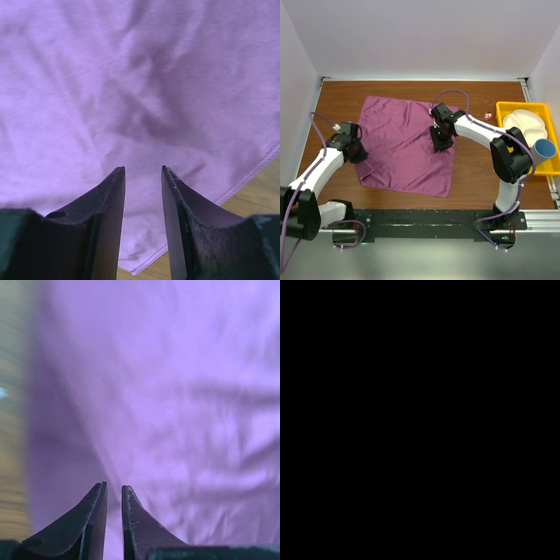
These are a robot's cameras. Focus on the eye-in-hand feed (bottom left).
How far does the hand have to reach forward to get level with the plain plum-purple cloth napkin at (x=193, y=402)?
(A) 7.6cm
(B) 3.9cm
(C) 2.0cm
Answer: (A) 7.6cm
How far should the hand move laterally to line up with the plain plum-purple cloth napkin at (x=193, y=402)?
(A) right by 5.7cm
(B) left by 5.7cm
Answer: (A) right by 5.7cm
